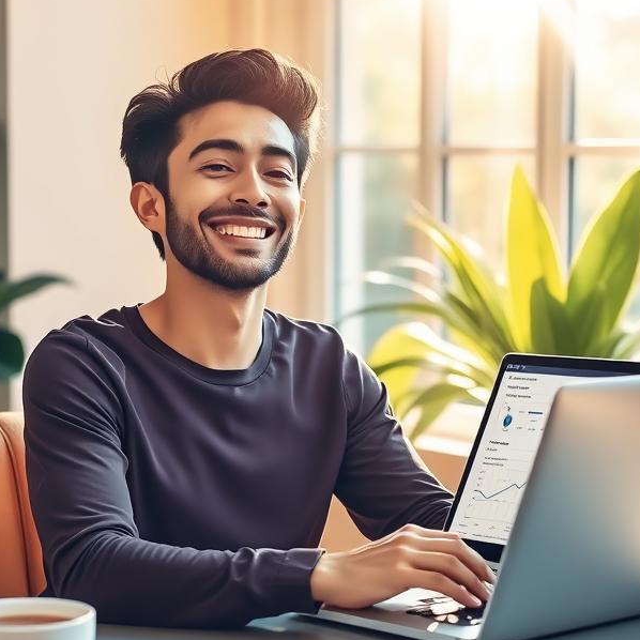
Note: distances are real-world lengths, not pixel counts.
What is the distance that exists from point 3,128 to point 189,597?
2.36m

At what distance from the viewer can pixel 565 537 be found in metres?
1.26

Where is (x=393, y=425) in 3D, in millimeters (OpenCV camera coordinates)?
(98, 141, 1959)

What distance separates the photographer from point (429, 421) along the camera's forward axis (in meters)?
2.66

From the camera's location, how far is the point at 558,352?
248cm

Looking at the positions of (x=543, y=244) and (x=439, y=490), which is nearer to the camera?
(x=439, y=490)

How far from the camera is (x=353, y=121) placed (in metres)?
3.60

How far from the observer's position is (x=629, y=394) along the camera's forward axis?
4.10 ft

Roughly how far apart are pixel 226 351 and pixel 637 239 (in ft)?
3.00

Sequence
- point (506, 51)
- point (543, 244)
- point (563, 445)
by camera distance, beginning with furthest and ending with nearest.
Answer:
point (506, 51), point (543, 244), point (563, 445)

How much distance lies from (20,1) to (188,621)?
2279 mm

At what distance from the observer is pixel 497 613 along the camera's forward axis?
4.24ft

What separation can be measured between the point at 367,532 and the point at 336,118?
1830 millimetres

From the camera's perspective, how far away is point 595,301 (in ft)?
8.17

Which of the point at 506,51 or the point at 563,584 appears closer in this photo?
the point at 563,584

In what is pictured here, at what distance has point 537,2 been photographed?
3078 millimetres

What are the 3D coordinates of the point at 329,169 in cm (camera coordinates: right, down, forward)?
(2, -37, 362)

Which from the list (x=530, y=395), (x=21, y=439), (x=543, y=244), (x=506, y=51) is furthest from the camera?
(x=506, y=51)

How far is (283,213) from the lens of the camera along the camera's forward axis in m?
1.83

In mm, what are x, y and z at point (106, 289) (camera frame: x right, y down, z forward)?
(-510, -73, 3527)

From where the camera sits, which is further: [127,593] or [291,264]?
[291,264]

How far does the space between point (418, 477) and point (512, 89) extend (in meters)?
1.49

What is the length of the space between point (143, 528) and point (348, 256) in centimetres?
197
